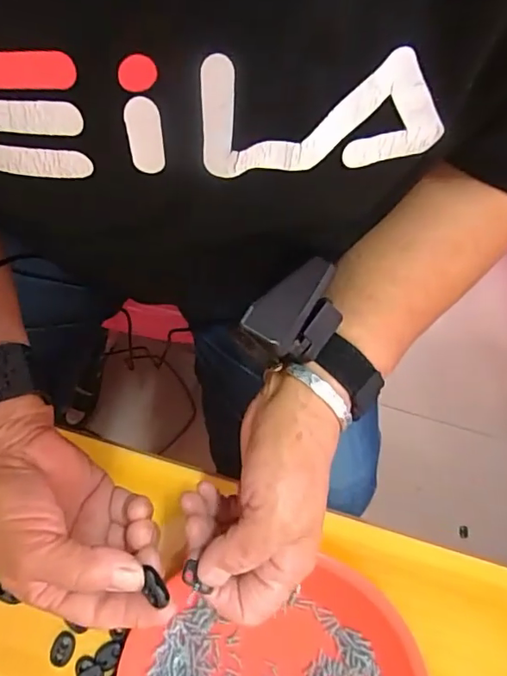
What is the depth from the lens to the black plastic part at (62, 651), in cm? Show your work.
Opposite edges: (68, 630), (54, 666)
Actual span parallel to the image plane ≈ 2.7 cm
Apparent span = √((68 - 54)² + (666 - 630)²) = 39 px
Focal length ≈ 520 px
Depth = focal length · actual span / apparent span = 520 · 2.7 / 39 = 36.0 cm
